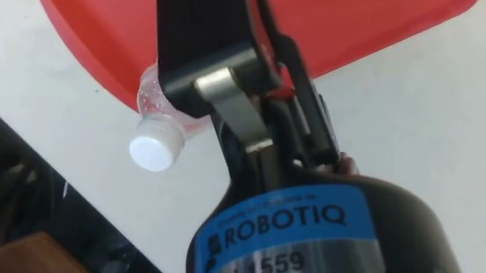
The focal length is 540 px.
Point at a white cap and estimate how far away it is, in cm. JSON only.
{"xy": [156, 144], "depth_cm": 33.3}
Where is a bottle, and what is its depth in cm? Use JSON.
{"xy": [164, 128], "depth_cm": 33.8}
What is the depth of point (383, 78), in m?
0.529
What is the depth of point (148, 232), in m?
0.791
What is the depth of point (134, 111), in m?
0.645
